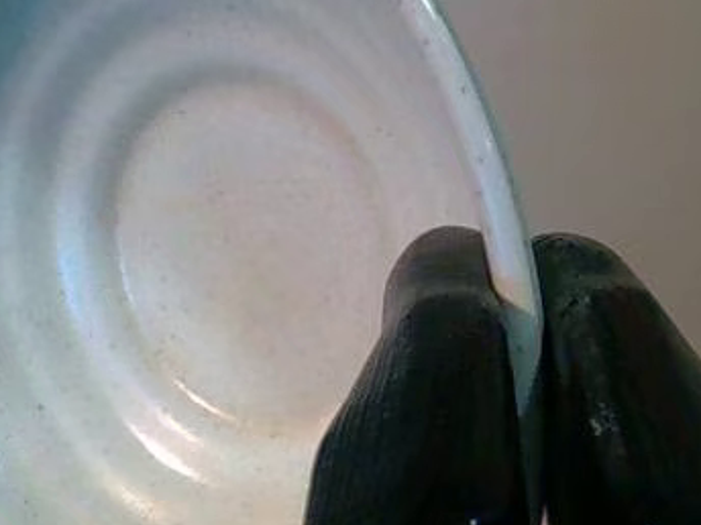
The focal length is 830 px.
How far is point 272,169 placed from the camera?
0.462ft

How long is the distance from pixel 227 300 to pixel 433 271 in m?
0.082

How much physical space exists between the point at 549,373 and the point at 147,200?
0.343 feet

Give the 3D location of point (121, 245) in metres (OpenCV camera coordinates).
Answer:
(-0.044, -0.004, 0.168)

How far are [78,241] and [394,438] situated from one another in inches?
4.83

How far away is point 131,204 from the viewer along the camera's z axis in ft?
0.535

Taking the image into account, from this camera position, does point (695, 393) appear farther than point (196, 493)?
No

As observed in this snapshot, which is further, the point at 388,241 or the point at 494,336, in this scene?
the point at 388,241

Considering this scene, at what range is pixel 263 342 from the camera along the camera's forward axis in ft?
0.502

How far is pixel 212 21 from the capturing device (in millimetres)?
133

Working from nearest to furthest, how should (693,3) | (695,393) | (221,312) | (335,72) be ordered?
(695,393) → (335,72) → (221,312) → (693,3)

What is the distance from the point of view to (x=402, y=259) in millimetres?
89

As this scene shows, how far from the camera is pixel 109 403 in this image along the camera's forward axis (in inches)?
6.84

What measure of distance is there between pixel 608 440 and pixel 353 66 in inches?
2.88

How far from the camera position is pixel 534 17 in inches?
16.69

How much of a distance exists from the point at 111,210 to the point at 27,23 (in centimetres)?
3.8

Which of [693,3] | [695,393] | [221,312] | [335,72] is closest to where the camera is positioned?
[695,393]

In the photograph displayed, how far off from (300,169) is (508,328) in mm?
68

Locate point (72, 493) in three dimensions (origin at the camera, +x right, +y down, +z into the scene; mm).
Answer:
(-54, 45, 174)

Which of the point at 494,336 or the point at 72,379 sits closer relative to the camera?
the point at 494,336

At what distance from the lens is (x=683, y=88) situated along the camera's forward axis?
431 millimetres

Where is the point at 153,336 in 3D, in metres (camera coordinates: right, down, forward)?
(-0.038, 0.014, 0.169)

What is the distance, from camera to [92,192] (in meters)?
0.166
